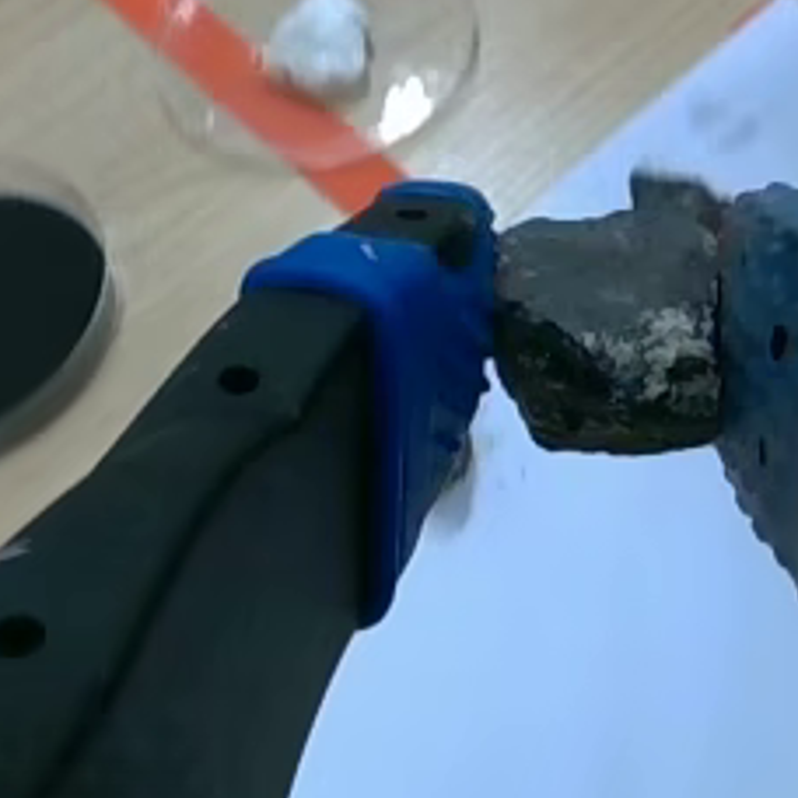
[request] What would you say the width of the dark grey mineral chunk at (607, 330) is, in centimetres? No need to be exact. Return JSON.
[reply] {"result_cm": 2}
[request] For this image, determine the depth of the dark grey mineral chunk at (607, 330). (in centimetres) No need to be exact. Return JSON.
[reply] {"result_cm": 14}
